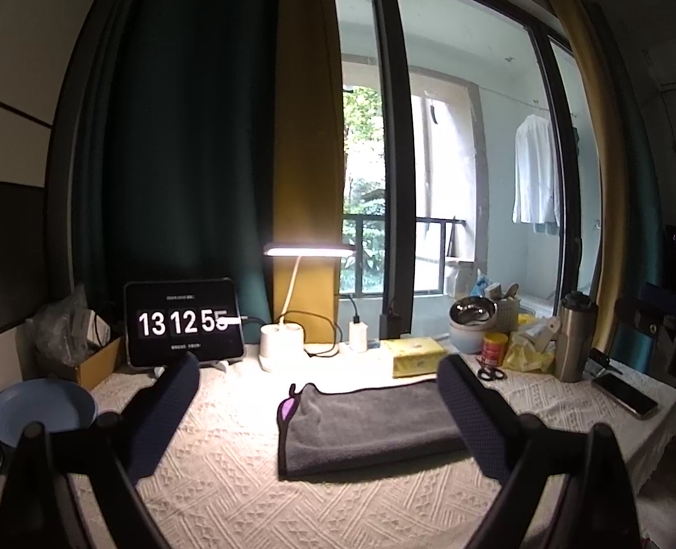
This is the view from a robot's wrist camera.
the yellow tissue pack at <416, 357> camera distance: 22.3 in
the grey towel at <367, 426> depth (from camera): 15.5 in
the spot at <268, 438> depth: 14.5 in
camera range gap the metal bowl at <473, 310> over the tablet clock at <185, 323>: 5.1 in
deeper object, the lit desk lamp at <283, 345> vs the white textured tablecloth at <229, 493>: the lit desk lamp
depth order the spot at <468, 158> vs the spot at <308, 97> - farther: the spot at <468, 158>
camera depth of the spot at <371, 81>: 84.2 in
